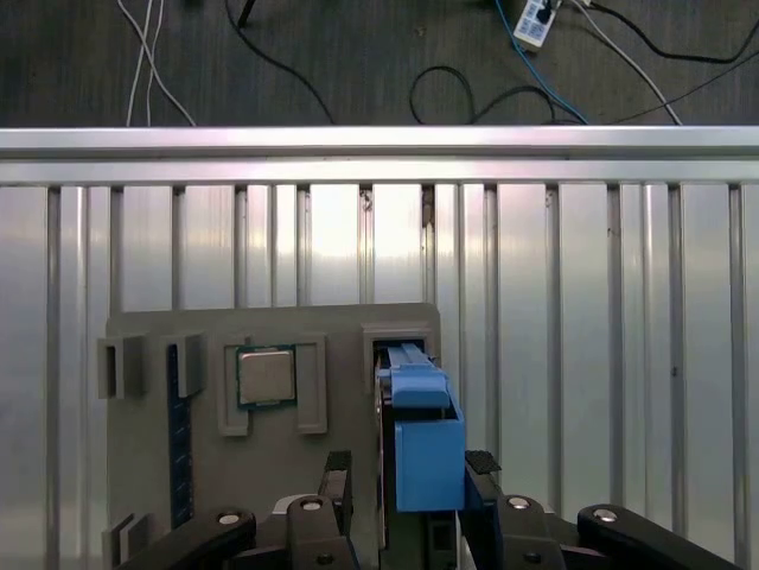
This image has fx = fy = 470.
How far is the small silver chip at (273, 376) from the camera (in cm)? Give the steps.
Actual span ~ 3.2 cm
Edge pixels: (238, 379), (294, 375)
Apparent span = sqrt((294 - 238)**2 + (379 - 375)**2) = 56 px
Distance = focal length * actual span / apparent span = 470 * 3.2 / 56 = 26.9 cm
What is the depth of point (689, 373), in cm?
30.0
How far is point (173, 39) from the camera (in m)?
1.143
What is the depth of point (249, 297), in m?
0.299
